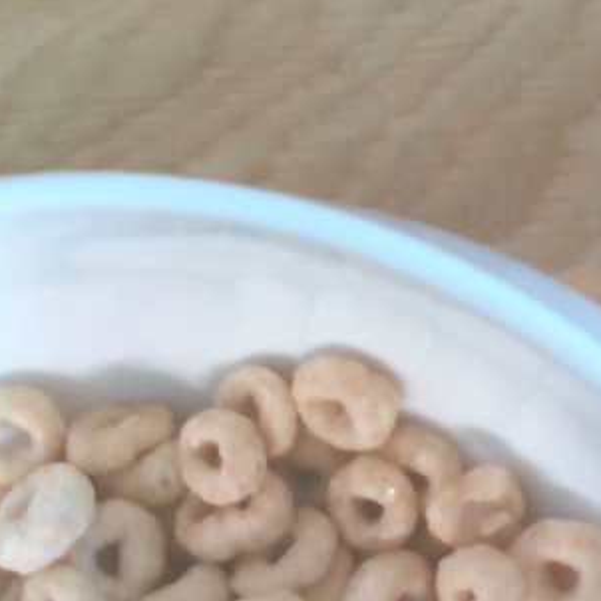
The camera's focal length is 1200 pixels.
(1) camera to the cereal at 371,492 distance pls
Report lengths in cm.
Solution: roughly 15.0 centimeters
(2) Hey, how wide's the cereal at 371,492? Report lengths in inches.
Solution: roughly 0.4 inches
